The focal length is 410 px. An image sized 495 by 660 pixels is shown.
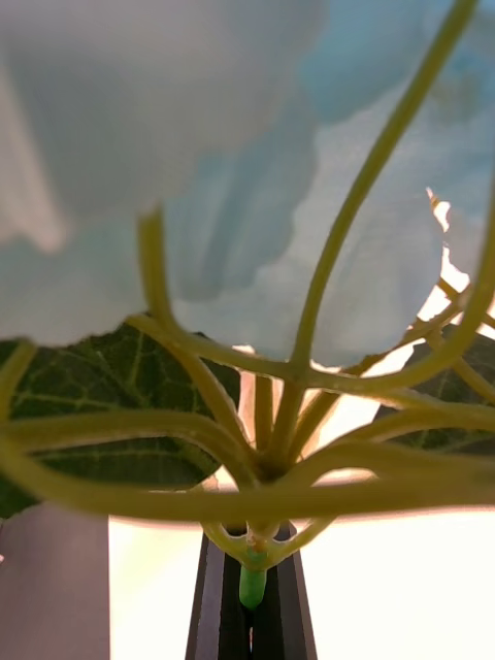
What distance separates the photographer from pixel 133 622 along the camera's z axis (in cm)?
46.1

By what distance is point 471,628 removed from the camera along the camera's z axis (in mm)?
288

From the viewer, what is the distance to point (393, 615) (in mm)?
319

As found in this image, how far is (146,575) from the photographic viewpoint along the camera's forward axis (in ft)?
1.60

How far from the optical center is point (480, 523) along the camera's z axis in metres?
0.32

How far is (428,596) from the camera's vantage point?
312 mm

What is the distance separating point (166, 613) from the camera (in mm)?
442

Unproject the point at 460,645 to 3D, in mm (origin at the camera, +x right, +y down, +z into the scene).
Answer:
(156, 225, 287)

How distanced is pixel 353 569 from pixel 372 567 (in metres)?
0.02

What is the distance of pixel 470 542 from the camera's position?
31.5cm

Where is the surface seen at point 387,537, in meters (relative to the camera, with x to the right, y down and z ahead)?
(0.127, 0.181, 0.352)

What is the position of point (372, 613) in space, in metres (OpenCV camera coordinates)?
(0.107, 0.231, 0.328)

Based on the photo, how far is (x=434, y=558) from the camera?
324 mm

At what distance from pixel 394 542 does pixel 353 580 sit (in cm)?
4.9
